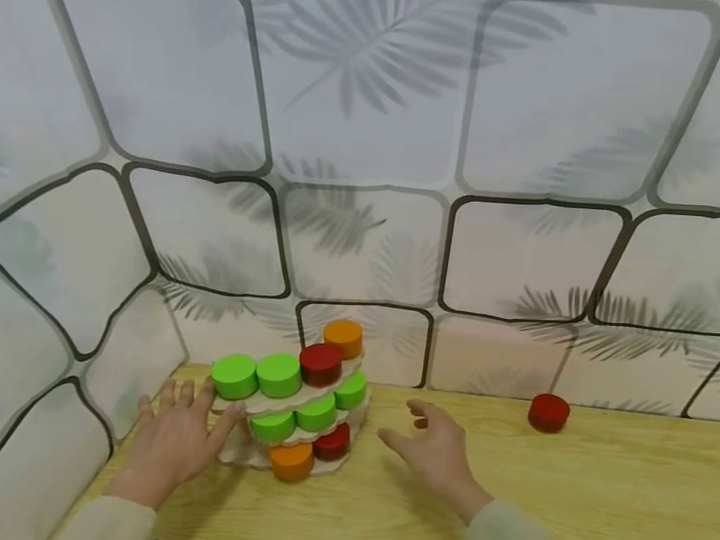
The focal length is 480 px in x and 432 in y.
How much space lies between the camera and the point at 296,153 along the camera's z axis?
1.694 feet

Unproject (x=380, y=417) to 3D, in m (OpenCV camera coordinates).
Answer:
(0.029, 0.237, 0.685)

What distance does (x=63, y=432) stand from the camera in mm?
543

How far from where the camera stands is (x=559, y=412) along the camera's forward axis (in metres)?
0.660

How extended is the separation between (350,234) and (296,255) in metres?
0.078

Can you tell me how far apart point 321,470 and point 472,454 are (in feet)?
0.666

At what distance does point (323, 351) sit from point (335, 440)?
132 mm

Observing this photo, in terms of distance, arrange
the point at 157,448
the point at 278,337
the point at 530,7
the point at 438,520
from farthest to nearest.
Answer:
the point at 278,337 > the point at 438,520 > the point at 157,448 > the point at 530,7

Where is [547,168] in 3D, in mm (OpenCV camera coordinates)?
(189, -114, 479)

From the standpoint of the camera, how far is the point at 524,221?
1.717 ft

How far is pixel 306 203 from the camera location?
0.552 metres

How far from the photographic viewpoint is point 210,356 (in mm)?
765

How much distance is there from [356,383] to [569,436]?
0.319 metres

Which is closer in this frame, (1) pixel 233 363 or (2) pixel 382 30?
(2) pixel 382 30

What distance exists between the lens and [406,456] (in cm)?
53.5

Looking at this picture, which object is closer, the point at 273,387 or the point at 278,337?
the point at 273,387

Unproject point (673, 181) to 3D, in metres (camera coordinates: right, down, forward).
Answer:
(0.307, -0.097, 0.460)

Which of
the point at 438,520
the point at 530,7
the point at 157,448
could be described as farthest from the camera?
the point at 438,520

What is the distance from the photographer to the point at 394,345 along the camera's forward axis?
27.48 inches

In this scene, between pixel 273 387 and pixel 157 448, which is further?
pixel 273 387

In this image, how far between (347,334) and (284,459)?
7.48 inches

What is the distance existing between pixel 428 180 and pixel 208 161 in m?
0.233

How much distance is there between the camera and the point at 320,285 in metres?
0.638
